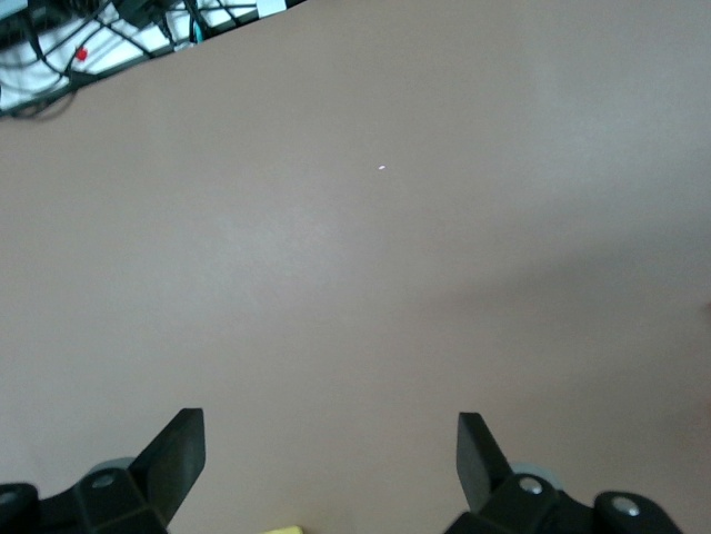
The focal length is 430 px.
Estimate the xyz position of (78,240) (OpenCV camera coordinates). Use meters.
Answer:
(-0.414, -0.046, 0.629)

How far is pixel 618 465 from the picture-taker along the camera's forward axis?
0.58 meters

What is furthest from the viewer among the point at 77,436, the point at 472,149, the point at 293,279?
the point at 77,436

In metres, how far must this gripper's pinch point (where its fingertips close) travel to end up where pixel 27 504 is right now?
0.09

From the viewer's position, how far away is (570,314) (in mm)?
574

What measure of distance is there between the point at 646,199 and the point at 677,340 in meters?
0.19

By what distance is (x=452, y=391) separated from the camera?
597mm

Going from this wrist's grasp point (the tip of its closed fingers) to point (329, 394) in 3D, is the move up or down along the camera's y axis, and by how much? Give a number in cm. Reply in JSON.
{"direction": "down", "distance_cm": 11.2}

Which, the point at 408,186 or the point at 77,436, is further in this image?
the point at 77,436

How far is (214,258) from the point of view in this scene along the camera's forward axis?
613 millimetres

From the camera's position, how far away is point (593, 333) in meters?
0.57

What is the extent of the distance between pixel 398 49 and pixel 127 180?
421 millimetres

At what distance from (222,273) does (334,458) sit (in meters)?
0.31

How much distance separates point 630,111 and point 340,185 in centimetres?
38.6

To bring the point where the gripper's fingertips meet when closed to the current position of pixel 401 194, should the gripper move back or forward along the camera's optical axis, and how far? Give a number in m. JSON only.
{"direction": "forward", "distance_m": 0.418}

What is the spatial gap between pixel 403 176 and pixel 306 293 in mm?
209

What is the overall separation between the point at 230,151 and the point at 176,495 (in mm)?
539

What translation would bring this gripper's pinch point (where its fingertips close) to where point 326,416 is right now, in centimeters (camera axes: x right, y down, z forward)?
(-3.7, 14.5, 45.3)

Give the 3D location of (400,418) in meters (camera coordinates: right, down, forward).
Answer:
(0.059, 0.207, 0.607)

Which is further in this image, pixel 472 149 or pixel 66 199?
pixel 66 199

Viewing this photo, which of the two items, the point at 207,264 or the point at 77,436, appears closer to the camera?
the point at 207,264

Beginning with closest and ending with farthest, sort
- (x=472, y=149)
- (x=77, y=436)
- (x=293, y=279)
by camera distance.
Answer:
(x=472, y=149) < (x=293, y=279) < (x=77, y=436)

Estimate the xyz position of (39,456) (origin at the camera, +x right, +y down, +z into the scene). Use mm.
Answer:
(-498, 288, 666)

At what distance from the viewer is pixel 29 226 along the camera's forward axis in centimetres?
63.5

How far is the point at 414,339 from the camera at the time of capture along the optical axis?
1.957 ft

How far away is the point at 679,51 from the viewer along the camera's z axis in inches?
21.13

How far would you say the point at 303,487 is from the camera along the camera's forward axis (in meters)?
0.63
